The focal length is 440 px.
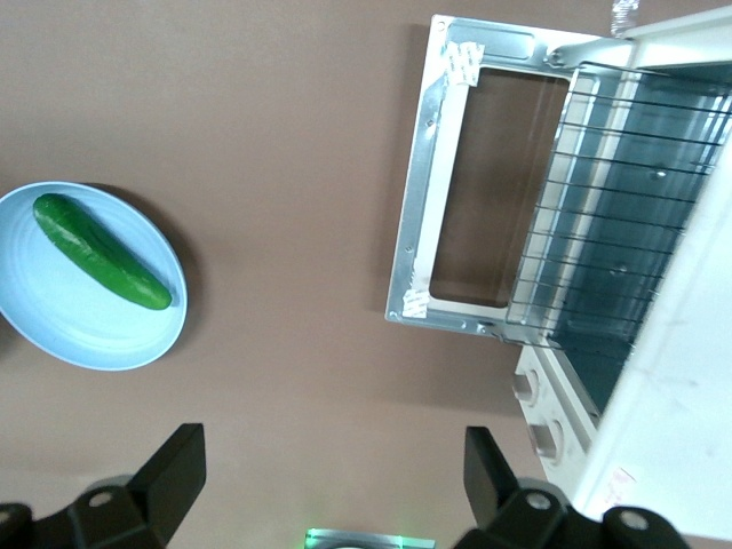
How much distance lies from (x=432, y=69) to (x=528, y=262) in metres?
0.204

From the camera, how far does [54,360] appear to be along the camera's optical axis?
1.819ft

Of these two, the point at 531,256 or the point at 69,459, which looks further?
the point at 69,459

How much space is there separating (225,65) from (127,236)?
0.693ft

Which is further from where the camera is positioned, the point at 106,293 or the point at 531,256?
the point at 106,293

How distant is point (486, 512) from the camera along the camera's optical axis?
0.357ft

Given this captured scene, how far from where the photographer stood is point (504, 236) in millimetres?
463

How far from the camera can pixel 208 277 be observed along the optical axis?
19.53 inches

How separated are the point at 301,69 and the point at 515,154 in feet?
0.720

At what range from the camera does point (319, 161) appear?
43.9 centimetres

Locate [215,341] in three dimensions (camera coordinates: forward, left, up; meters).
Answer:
(0.531, 0.188, -0.080)

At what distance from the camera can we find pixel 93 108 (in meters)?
0.426

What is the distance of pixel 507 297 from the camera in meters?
0.492

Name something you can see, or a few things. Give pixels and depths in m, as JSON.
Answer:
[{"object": "door", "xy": [440, 196], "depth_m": 0.416}]

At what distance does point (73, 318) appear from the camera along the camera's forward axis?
0.519 meters

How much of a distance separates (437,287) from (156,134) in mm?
330

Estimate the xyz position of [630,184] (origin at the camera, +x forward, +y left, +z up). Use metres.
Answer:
(0.401, -0.238, 0.083)
